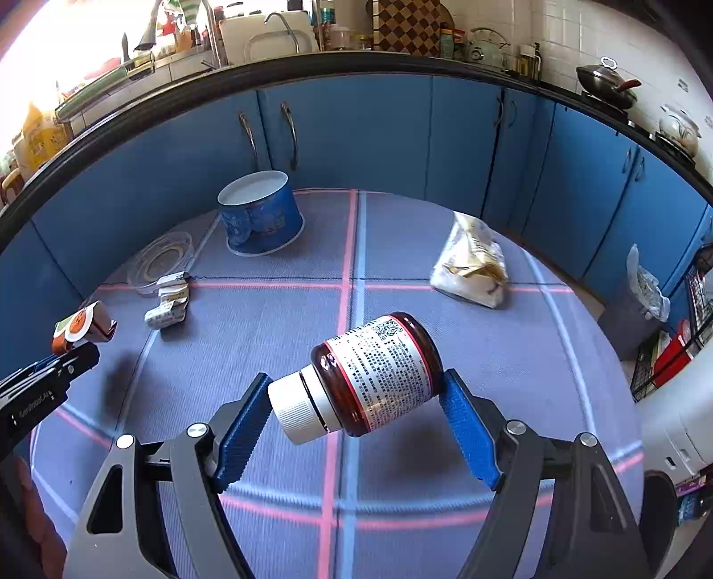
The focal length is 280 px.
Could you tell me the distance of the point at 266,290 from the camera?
0.692 feet

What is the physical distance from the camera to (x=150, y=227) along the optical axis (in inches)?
11.59

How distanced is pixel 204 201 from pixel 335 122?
9.62 inches

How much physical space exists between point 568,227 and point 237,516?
1335 millimetres

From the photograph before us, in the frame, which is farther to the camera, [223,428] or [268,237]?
[268,237]

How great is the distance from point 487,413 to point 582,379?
13.9 centimetres

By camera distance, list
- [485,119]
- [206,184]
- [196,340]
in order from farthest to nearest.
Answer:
[485,119] → [206,184] → [196,340]

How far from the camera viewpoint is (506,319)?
18.2cm

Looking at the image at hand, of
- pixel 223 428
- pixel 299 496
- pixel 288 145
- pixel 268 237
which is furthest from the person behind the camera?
pixel 288 145

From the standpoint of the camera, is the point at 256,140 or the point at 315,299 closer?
the point at 315,299

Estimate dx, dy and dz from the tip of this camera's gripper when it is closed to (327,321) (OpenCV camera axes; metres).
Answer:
(-0.021, -0.023, 0.060)

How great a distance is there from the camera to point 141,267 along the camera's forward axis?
245mm

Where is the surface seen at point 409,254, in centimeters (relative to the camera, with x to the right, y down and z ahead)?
(4.5, -4.1, 22.9)

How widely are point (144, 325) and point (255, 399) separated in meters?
0.186

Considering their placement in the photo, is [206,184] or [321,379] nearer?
[321,379]

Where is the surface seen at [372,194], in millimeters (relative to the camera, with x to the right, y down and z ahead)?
(19, -125, 299)

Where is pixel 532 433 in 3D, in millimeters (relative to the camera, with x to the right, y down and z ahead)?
(52, 39, 62)

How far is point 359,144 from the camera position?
0.440 m

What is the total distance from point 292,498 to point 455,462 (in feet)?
0.293

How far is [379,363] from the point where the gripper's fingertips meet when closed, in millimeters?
33

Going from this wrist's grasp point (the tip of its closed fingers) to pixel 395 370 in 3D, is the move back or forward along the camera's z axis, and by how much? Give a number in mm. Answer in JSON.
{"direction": "back", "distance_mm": 30}

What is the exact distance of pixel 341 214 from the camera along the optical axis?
0.903ft

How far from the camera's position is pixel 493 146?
0.696 metres

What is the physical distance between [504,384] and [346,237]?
0.598 ft

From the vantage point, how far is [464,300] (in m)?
0.194

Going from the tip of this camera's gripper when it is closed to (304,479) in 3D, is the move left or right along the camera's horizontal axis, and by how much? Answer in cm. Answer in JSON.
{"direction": "left", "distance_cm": 2.9}

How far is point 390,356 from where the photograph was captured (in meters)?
0.101
